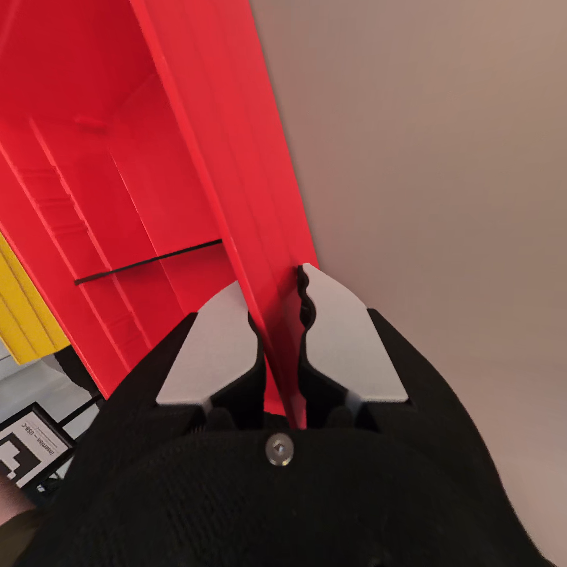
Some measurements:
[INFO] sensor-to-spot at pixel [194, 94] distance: 0.08m
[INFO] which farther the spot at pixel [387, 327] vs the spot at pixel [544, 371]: The spot at pixel [544, 371]
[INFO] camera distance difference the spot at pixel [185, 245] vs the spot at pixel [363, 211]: 0.07m
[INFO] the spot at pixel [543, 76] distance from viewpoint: 0.10m
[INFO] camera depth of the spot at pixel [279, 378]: 0.11m
